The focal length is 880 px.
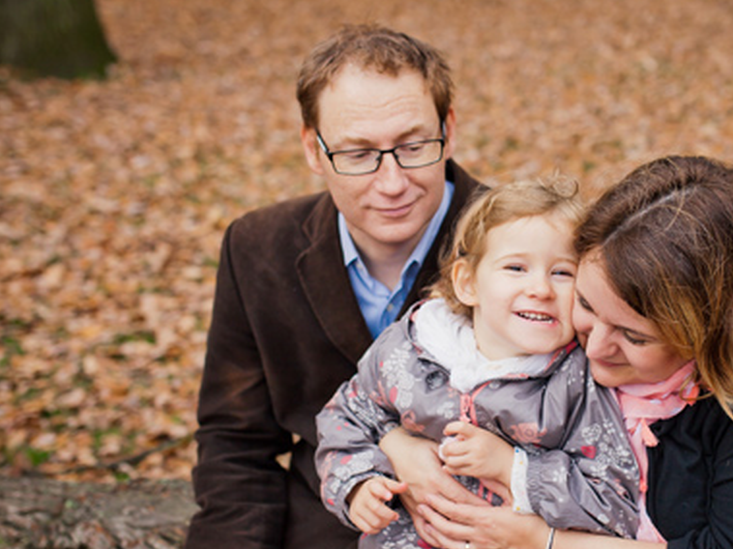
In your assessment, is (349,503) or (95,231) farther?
(95,231)

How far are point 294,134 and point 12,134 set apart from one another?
2858mm

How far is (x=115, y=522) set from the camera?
3.46 metres

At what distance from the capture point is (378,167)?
2.65 meters

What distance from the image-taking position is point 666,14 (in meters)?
13.8

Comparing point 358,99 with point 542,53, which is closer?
point 358,99

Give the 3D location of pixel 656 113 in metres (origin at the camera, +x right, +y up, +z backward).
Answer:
(3.08, 1.73, -9.11)

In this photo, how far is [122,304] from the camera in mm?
6472

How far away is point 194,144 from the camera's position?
928 centimetres

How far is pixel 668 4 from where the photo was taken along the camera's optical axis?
14611 millimetres

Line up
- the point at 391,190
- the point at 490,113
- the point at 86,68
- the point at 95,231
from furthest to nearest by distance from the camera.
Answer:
the point at 86,68, the point at 490,113, the point at 95,231, the point at 391,190

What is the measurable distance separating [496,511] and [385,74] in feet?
4.30

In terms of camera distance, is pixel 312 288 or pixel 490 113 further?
pixel 490 113

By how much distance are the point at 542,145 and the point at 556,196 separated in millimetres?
6530

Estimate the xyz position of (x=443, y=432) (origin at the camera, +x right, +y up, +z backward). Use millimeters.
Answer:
(200, -404, -2254)

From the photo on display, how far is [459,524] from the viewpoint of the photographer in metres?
2.14

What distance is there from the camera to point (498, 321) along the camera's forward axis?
2.21 metres

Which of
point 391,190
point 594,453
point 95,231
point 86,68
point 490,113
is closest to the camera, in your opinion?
point 594,453

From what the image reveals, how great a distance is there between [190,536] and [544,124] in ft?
23.7

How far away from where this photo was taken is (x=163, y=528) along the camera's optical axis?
11.1 ft

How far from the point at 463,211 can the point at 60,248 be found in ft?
17.2

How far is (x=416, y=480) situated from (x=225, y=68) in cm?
1060

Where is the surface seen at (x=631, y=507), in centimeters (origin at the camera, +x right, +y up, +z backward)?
(63, -56, -203)
